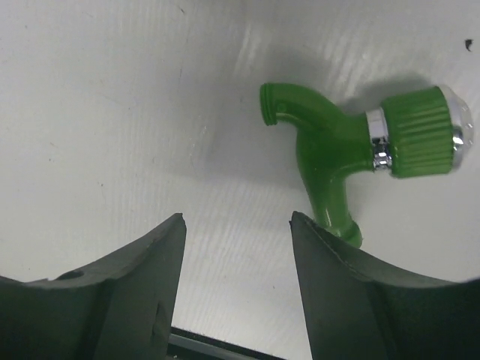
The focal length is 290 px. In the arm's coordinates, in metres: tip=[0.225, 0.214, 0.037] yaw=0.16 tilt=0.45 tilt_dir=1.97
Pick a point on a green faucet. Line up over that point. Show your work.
Green faucet: at (418, 134)
Where the gripper would land: (244, 192)
Gap right in the image ≈ 0.075 m
Gap up in the image ≈ 0.048 m
Image right, in the arm's axes = (cos(yaw), sin(yaw)) = (cos(0.16), sin(0.16)) = (0.987, 0.159)
Image up, in the arm's axes = (-sin(yaw), cos(yaw)) = (-0.159, 0.987)
Move = gap right × image right + gap up × image up = 0.075 × (0.987, 0.159) + 0.048 × (-0.159, 0.987) = (0.066, 0.059) m
Target = tip + move = (0.225, 0.214) + (0.066, 0.059) = (0.291, 0.273) m
Distance to move = √(0.066² + 0.059²) = 0.089 m
Lined up before moving (within 0.02 m)? 0.089 ≥ 0.02, so no
